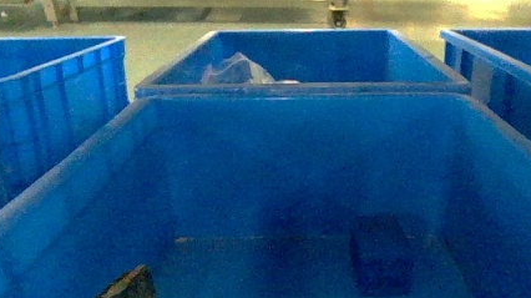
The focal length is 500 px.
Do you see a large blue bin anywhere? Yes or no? Yes.
